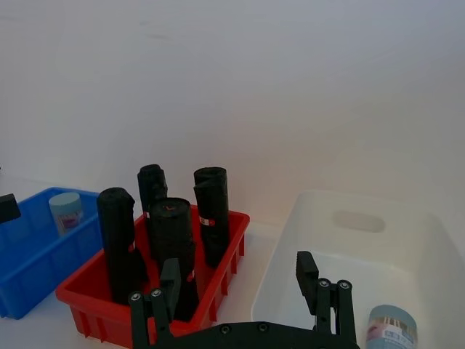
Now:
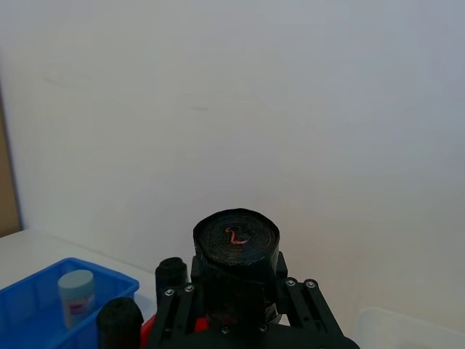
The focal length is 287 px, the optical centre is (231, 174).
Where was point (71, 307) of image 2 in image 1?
[64, 221]
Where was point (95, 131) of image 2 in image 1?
[58, 69]
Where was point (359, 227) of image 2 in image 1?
[301, 132]
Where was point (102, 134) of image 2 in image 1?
[66, 71]
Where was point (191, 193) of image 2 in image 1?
[159, 120]
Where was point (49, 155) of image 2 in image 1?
[10, 98]
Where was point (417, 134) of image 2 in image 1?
[342, 48]
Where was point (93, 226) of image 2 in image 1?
[68, 164]
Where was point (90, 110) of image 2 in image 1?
[49, 48]
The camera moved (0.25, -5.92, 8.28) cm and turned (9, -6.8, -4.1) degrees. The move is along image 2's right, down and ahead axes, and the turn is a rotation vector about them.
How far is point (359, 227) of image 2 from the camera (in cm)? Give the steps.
In image 1: (301, 132)
Lens distortion: small
Corrected for the turn = (301, 132) rotated by (-9, 6.8, 4.1) degrees = (339, 183)
Parallax in y = 183 - 227 = -44 px
Pixels from centre = 183 - 174 = 9 px
Depth = (focal length · move down - pixels from centre · move ahead) / parallax = (287 · (-5.92) - 9 · 8.28) / (-44) = (-1699.04 - 74.52) / (-44) = -1773.56 / (-44) = 40.3 cm
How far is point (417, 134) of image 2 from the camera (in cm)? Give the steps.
In image 1: (342, 48)
Lens distortion: small
Corrected for the turn = (342, 48) rotated by (-9, 6.8, 4.1) degrees = (383, 103)
Parallax in x = 383 - 417 = -34 px
Pixels from centre = 383 - 231 = 152 px
Depth = (focal length · move right - pixels from centre · move ahead) / parallax = (287 · 0.25 - 152 · 8.28) / (-34) = (71.75 - 1258.56) / (-34) = -1186.81 / (-34) = 34.9 cm
